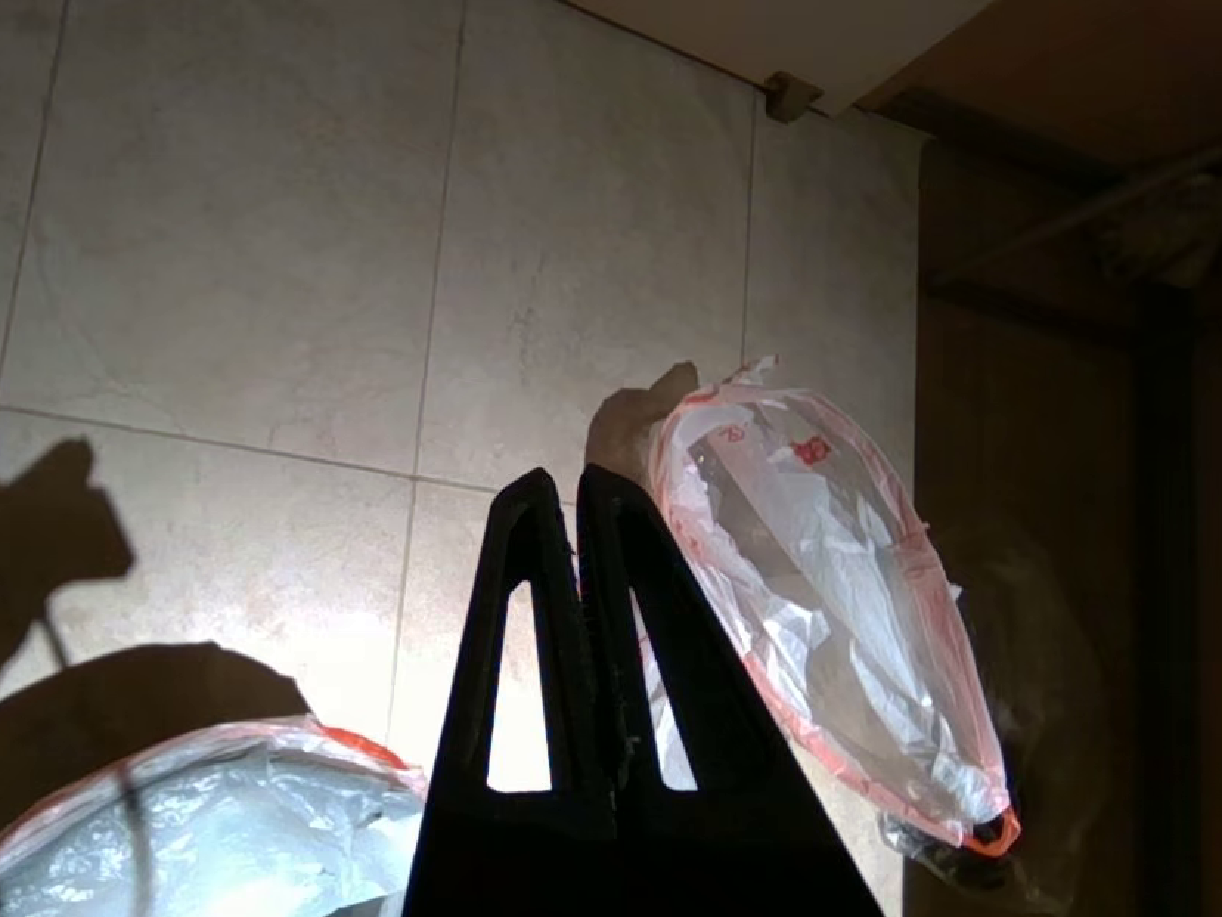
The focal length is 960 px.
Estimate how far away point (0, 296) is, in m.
0.688
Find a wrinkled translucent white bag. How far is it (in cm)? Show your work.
Pixel: (774, 485)
Edge pixels: (718, 384), (974, 848)
Size in the image = sqrt((974 - 718)**2 + (848 - 384)**2) = 530 px
Physical size ~ 36.1 cm
Distance = focal length * physical size / size in the image = 960 * 36.1 / 530 = 65.4 cm
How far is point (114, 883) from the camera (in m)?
0.426
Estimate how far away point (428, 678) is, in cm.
76.2
